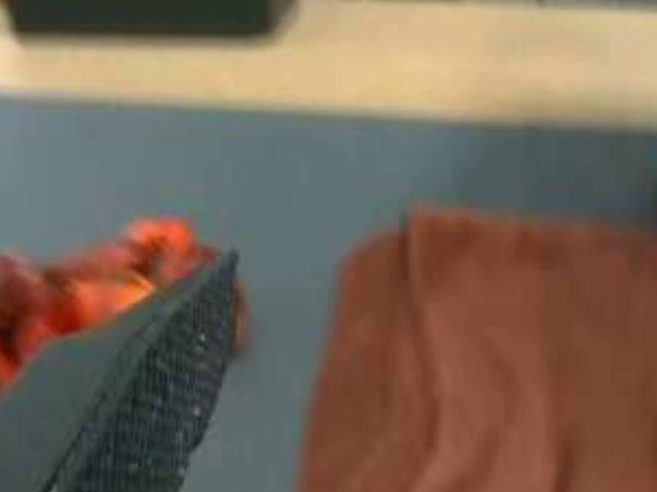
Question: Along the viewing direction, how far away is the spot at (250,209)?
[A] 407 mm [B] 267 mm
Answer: [A]

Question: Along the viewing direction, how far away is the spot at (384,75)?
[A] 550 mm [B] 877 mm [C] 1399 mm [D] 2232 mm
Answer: [A]

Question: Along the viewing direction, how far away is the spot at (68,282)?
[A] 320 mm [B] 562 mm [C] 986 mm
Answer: [A]

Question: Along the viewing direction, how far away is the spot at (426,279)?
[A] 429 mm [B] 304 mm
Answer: [B]

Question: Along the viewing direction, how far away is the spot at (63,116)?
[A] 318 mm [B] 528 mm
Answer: [B]

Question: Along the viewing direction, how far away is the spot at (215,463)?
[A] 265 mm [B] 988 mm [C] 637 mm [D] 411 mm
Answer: [A]

